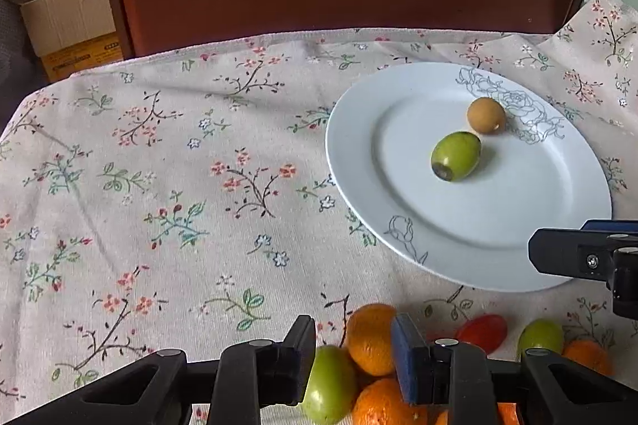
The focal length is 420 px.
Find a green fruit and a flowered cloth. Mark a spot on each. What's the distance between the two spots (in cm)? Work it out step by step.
Green fruit: pixel (455, 156), depth ≈ 25.1 cm
Flowered cloth: pixel (161, 202), depth ≈ 24.1 cm
Offset in the image plane ≈ 18.4 cm
Depth offset = 25.1 - 24.1 = 1.0 cm
Straight-line distance = √(offset in the image plane² + depth offset²) = √(18.4² + 1.0²) = 18.4 cm
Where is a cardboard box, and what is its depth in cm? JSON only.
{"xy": [71, 26], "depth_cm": 34.3}
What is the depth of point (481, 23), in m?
0.36
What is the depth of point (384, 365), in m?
0.17
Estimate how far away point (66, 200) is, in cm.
23.3
